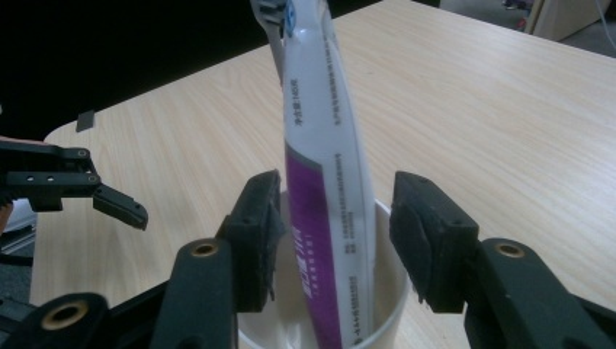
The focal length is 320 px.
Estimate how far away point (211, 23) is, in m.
0.508
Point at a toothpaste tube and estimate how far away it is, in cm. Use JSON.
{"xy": [327, 178], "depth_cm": 9.7}
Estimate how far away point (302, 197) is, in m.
0.104
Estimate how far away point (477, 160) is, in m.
0.273
